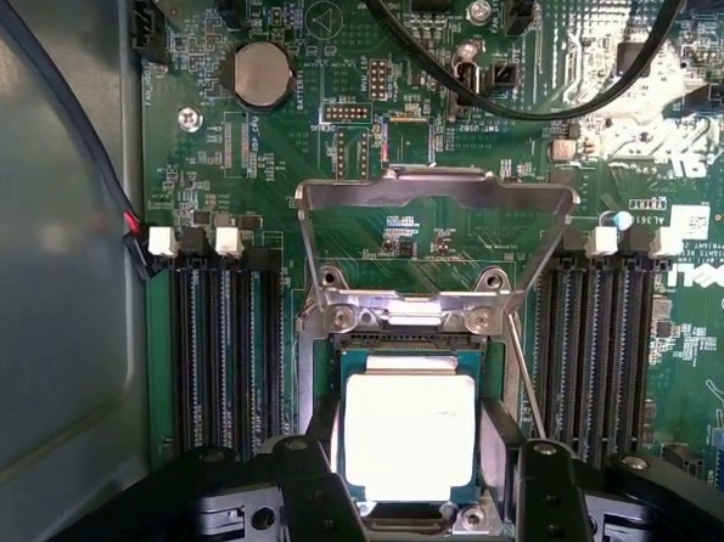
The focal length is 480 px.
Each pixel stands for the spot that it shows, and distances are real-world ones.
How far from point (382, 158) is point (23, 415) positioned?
0.122 meters

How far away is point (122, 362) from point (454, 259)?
4.50 inches

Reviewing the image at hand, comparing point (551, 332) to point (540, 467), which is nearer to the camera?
point (540, 467)

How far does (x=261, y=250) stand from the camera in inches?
5.73

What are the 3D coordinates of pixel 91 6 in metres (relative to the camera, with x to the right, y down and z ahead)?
(-0.075, -0.073, 0.134)

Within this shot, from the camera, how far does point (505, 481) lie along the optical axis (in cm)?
10.9

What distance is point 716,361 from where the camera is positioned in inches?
6.43

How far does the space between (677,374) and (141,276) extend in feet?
0.610

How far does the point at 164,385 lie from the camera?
0.167 m

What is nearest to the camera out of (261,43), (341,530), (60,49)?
(341,530)

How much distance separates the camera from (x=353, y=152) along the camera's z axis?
0.161 m

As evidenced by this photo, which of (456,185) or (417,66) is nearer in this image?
(456,185)

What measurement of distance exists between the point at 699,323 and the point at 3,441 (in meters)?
0.205

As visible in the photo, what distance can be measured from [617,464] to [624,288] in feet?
0.258

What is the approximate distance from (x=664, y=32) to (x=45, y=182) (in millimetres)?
176

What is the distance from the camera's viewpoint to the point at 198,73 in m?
0.160

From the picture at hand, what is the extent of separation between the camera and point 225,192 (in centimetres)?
16.3

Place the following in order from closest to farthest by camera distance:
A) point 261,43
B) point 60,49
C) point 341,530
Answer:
1. point 341,530
2. point 60,49
3. point 261,43

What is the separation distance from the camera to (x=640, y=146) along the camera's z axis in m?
0.159

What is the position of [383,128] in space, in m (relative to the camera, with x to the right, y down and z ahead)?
(0.007, -0.047, 0.160)

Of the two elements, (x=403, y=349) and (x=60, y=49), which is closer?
(x=60, y=49)

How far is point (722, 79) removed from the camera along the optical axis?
0.157 m

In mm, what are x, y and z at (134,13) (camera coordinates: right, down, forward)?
(-70, -79, 149)
